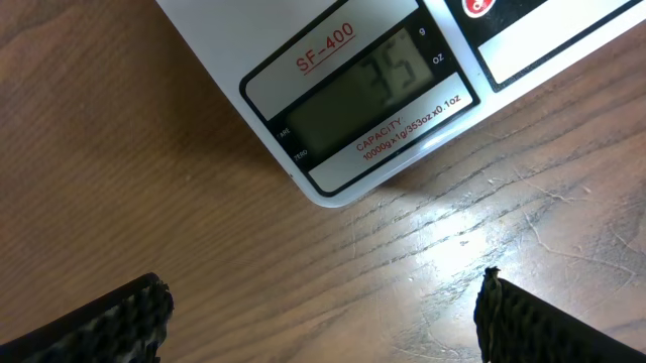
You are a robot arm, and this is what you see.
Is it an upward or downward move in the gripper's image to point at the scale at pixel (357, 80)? Direction: up.
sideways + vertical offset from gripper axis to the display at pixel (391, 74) I'd say 23 mm right and 56 mm up.
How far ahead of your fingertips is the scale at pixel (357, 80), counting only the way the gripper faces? Close to 48 mm.
